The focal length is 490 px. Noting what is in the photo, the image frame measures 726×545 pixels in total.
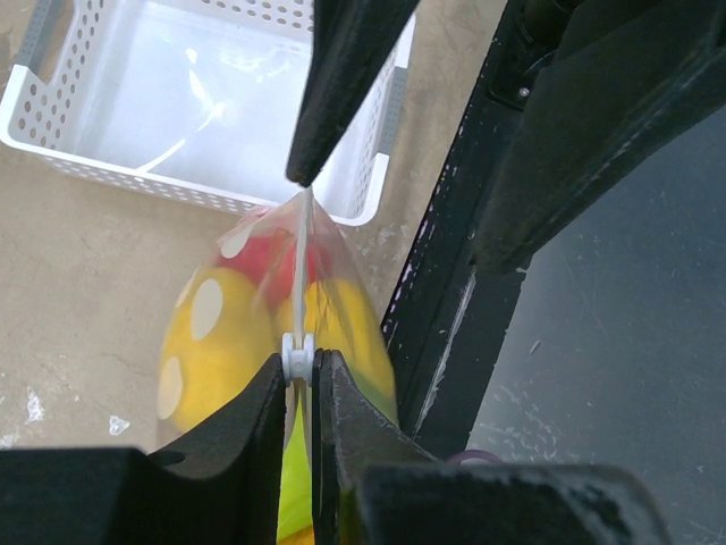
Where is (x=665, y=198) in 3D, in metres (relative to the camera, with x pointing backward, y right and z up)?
(-0.526, 0.315, 0.078)

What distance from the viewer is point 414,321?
1.516ft

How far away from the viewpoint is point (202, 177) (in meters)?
0.448

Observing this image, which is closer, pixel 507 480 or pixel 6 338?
pixel 507 480

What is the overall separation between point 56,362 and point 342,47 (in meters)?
0.428

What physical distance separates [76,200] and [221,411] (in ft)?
1.372

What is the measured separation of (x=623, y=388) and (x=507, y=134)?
27.6cm

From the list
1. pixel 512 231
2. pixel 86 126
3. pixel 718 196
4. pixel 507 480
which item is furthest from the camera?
pixel 718 196

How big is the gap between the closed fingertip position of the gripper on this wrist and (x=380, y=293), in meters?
0.318

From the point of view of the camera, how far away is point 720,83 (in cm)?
8.6

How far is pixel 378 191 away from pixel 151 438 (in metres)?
0.284

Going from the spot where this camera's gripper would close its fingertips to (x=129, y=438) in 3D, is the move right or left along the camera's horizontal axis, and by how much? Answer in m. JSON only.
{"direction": "left", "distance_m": 0.183}

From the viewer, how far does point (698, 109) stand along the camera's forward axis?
0.088 metres

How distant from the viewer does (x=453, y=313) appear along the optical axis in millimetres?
467

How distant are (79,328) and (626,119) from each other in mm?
442

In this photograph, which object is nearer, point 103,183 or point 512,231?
point 512,231

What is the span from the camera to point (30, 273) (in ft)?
1.344

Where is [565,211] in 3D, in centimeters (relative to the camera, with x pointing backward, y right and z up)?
(-10.0, 4.0, 1.2)

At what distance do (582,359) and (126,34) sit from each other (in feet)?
1.776

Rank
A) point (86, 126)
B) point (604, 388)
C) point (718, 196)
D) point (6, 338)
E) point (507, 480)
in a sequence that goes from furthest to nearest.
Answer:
point (718, 196) > point (604, 388) > point (86, 126) > point (6, 338) > point (507, 480)

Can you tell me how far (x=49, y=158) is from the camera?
36.7 cm

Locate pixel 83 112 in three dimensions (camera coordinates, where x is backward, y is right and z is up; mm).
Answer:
(-438, -261, 149)

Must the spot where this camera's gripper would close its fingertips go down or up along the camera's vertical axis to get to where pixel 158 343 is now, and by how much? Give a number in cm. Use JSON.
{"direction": "down", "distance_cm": 3.7}

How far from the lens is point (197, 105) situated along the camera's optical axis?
45.9 cm

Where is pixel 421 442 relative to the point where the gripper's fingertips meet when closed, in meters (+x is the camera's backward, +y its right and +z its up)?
(-0.293, 0.069, -0.127)

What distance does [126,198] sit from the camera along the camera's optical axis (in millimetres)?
435

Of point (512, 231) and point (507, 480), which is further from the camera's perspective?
point (512, 231)
